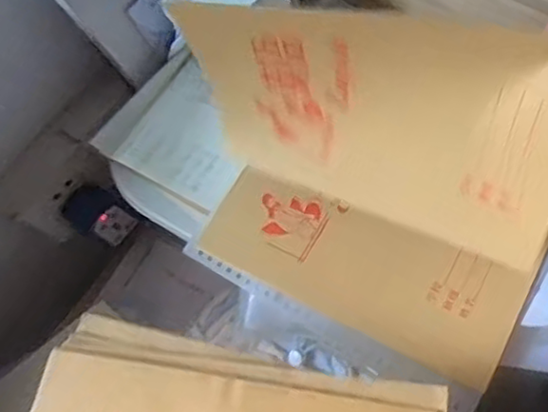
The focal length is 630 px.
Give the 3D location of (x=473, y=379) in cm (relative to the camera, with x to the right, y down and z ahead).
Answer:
(14.9, 13.0, 45.5)

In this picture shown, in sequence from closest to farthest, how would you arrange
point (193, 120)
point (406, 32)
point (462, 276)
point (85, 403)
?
1. point (406, 32)
2. point (85, 403)
3. point (462, 276)
4. point (193, 120)

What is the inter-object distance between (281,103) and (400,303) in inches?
7.15

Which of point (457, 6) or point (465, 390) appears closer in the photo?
point (465, 390)

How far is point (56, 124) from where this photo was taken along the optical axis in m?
0.653

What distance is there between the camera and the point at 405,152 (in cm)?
43.6

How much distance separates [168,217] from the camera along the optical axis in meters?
0.597

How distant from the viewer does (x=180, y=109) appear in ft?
1.999

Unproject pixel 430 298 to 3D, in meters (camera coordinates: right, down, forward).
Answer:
(0.124, 0.074, 0.488)

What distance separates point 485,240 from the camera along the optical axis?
439 millimetres

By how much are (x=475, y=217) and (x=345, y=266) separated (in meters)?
0.123

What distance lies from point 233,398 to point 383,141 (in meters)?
0.197

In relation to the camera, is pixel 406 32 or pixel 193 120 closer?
pixel 406 32

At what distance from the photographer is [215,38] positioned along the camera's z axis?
40.1 centimetres

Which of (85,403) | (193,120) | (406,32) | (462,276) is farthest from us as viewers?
(193,120)

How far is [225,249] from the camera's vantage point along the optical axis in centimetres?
53.1

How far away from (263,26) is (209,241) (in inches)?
8.19

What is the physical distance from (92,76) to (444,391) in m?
0.446

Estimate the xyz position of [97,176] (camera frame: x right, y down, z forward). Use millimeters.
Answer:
(-170, -30, 688)

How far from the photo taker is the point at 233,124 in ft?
1.582

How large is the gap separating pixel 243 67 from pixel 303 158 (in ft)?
0.296

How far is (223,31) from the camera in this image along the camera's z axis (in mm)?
391

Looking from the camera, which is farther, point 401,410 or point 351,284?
point 351,284
